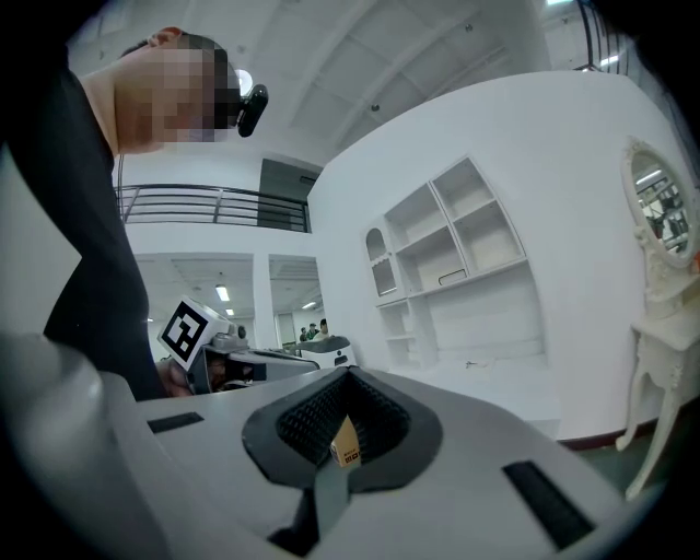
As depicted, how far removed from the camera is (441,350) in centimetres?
119.7

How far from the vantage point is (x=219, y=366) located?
14.8 cm

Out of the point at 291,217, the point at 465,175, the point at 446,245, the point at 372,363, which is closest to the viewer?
the point at 465,175

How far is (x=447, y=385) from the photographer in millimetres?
721

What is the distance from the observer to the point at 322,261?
2.674m

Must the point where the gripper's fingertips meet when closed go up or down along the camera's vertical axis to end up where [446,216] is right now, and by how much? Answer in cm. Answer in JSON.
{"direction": "up", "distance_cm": 44.4}

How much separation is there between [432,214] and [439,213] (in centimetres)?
5.6

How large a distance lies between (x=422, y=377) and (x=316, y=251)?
2.394 meters

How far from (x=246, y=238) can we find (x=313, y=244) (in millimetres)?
1068

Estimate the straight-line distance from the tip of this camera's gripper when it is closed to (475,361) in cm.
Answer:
123.1

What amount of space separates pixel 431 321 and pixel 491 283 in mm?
540

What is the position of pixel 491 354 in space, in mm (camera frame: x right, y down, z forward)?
(998, 501, 899)

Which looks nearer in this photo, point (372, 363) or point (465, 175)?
point (465, 175)

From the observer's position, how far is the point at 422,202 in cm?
108.3

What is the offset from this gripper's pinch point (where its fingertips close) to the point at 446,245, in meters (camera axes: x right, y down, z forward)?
(0.732, -0.339, 1.011)

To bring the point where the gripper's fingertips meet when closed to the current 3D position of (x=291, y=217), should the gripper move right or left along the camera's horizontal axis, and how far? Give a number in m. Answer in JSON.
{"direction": "left", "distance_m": 1.093}

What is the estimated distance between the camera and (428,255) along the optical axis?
1.255 meters

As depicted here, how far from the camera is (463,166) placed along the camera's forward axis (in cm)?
74.3

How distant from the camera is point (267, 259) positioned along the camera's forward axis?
2203 millimetres

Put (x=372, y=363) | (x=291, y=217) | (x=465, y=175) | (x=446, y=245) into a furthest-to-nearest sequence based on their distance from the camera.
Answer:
1. (x=291, y=217)
2. (x=372, y=363)
3. (x=446, y=245)
4. (x=465, y=175)

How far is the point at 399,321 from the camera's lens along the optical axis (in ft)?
4.670

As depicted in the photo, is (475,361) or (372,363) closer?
(475,361)

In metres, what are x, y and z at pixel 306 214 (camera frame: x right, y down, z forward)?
(-0.866, -1.389, 3.131)

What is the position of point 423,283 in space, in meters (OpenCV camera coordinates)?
(0.616, 0.000, 1.308)

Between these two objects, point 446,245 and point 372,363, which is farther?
point 372,363

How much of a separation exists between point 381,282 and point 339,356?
2.774 feet

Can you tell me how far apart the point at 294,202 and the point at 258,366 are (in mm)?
3441
